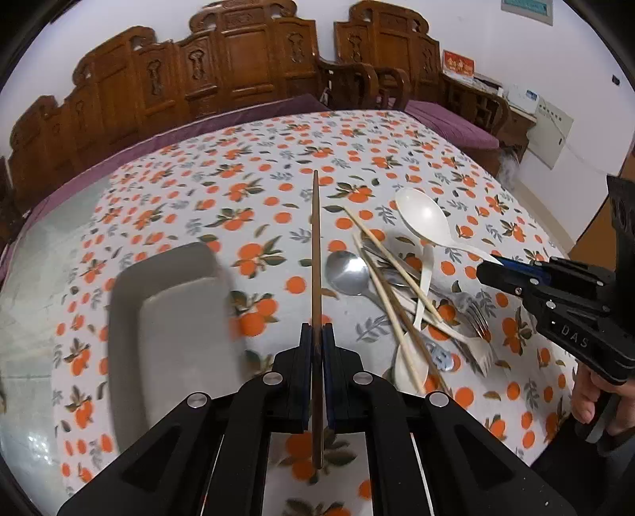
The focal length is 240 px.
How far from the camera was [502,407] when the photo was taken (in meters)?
0.161

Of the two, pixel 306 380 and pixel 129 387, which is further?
pixel 129 387

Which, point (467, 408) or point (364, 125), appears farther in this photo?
point (364, 125)

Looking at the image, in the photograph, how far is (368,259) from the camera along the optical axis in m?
0.257

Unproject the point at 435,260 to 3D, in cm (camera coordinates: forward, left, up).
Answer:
(26.6, -14.1, 1.1)

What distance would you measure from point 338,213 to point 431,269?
140mm

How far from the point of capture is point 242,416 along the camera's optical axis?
6.1 cm

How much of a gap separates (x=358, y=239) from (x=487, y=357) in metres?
0.196

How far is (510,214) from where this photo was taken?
33.1 cm

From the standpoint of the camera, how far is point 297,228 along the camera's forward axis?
29.4 centimetres

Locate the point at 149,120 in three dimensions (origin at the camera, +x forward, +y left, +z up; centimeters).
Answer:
(81.5, 82.5, 73.3)

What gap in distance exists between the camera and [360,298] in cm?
23.8

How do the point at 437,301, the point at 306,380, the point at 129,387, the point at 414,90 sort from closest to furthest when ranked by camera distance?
1. the point at 306,380
2. the point at 129,387
3. the point at 437,301
4. the point at 414,90

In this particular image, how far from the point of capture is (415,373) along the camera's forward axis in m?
0.188

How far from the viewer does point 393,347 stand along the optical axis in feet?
0.681

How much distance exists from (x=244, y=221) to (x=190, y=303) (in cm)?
12.8

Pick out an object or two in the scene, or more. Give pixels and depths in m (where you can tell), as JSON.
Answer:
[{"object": "grey tray", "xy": [167, 302], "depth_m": 0.228}, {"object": "brown chopstick", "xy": [316, 254]}, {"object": "tablecloth", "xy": [167, 191], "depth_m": 0.358}]

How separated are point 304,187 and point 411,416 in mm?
330
